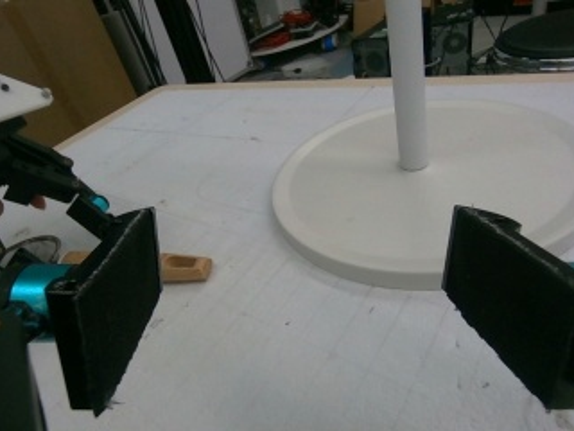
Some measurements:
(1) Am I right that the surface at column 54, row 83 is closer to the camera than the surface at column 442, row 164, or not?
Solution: nope
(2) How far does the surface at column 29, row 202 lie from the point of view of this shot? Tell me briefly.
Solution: Along the camera's viewing axis, the surface at column 29, row 202 is 272 millimeters out.
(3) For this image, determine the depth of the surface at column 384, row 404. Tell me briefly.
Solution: The camera sees the surface at column 384, row 404 at a depth of 165 millimeters.
